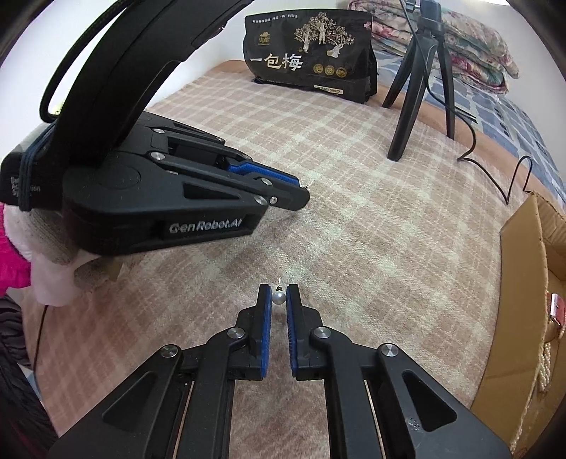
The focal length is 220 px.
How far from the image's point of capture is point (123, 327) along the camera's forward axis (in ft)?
0.429

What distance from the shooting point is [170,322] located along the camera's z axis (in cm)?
13.1

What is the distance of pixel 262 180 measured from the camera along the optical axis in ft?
0.389

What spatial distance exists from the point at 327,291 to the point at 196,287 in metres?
0.090

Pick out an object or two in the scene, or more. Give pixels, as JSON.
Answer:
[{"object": "pearl strand", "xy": [543, 367]}]

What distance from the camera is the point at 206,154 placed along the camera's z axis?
123 mm

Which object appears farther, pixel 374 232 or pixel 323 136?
pixel 323 136

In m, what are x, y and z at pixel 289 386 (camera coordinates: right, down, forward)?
(0.007, 0.088, 0.103)

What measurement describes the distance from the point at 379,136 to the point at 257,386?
26.2 cm

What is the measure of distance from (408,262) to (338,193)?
0.078 metres

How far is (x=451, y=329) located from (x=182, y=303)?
0.190m

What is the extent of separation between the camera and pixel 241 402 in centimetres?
10.0

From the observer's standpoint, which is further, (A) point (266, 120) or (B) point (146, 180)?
(A) point (266, 120)

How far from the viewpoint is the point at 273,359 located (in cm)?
11.3

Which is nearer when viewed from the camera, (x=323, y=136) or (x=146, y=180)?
(x=146, y=180)

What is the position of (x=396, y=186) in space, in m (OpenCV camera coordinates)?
(0.104, -0.043, 0.169)

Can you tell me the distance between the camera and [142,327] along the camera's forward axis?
0.130m

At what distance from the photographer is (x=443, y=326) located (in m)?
0.105
